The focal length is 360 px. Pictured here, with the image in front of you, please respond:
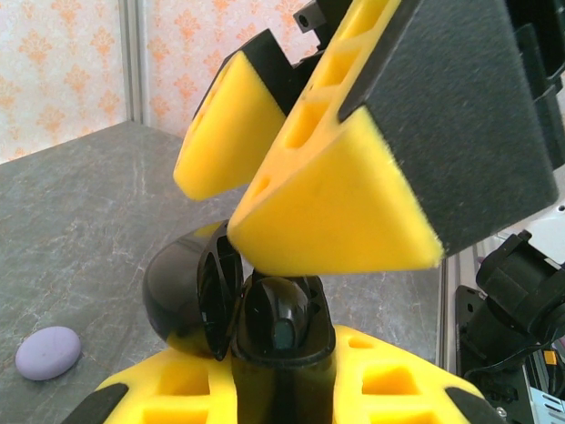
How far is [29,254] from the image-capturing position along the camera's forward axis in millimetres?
427

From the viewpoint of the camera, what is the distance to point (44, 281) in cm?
39.7

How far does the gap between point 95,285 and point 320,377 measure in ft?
1.35

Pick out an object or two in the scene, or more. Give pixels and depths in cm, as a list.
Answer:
- black charging case [267,327]: 6.6 cm

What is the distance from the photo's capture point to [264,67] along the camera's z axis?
0.15 meters

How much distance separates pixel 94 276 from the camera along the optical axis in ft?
1.37

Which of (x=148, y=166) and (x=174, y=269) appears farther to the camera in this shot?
(x=148, y=166)

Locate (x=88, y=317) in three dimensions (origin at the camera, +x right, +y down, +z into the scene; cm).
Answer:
(-20.3, 11.0, 37.0)

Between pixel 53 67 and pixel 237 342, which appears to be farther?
pixel 53 67

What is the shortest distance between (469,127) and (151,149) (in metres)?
0.72

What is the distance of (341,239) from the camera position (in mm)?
67

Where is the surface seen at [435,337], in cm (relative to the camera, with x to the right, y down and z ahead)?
(18.5, 15.1, 42.9)

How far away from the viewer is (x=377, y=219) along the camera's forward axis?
0.06 meters

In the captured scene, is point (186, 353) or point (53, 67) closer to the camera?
point (186, 353)

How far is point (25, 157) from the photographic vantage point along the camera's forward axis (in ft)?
1.99

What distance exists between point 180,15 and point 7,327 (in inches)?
24.72

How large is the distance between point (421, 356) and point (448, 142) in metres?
0.41

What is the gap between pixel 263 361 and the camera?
6.1 cm
